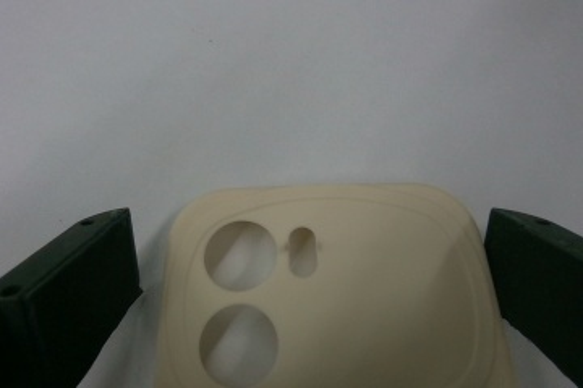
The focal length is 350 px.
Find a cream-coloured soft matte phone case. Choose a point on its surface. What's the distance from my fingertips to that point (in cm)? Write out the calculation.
Where the fingertips would meet: at (308, 217), depth ~ 11.4 cm
Cream-coloured soft matte phone case: at (329, 295), depth ~ 8.8 cm
Forward = object depth - fingertip depth = 8.8 - 11.4 = -2.6 cm
Right of the fingertips ~ 0.3 cm
Down from the fingertips ~ 1.8 cm
Straight-line distance = sqrt(forward**2 + right**2 + down**2) = sqrt((-2.6)**2 + 0.3**2 + 1.8**2) = 3.2 cm
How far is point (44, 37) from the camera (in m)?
0.137
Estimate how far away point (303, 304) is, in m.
0.087
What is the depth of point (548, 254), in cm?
6.7
